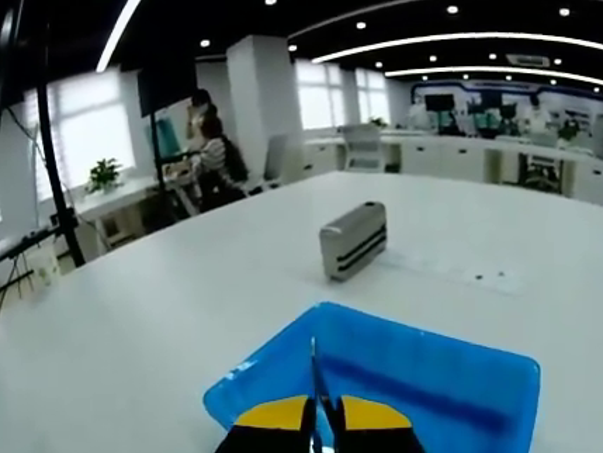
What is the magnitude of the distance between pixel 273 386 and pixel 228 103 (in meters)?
5.28

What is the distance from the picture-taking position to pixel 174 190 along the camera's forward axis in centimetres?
217.9

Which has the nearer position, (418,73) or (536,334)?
(536,334)

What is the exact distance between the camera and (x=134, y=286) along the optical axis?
414 mm

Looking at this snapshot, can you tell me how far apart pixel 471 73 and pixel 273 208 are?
5.78 metres

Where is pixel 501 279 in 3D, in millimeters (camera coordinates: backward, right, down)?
(-297, 241, 59)

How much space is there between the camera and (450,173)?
2.30 metres

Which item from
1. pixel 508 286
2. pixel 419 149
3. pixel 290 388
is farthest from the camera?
pixel 419 149

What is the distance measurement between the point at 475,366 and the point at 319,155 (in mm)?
3319

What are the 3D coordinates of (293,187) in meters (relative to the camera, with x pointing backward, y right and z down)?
(-0.925, -0.027, -0.121)

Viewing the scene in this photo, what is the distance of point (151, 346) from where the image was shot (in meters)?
0.27

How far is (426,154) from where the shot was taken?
7.938 feet

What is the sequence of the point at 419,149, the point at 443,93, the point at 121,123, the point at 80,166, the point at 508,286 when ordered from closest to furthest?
the point at 508,286, the point at 419,149, the point at 80,166, the point at 121,123, the point at 443,93

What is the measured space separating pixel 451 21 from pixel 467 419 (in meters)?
5.16

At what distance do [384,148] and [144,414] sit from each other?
2.98 meters

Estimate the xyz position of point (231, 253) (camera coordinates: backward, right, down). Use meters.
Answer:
(-0.483, -0.117, 0.044)

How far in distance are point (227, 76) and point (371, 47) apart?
2578mm

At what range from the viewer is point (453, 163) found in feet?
7.41

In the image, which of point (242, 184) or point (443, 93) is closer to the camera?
point (242, 184)

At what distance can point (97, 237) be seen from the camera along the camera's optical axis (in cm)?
168.6

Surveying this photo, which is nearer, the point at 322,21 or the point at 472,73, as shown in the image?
the point at 322,21

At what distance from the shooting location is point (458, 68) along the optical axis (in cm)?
456.6

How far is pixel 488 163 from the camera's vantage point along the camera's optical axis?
7.133 ft
